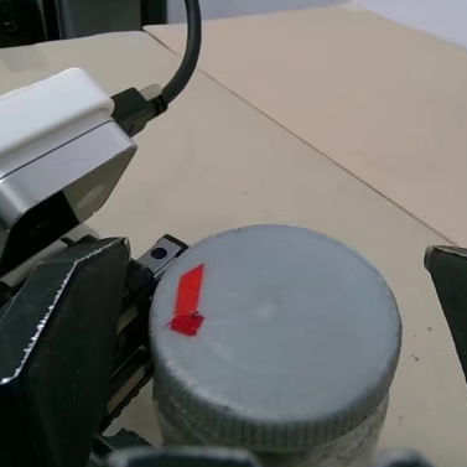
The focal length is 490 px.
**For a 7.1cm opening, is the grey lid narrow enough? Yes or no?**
Yes.

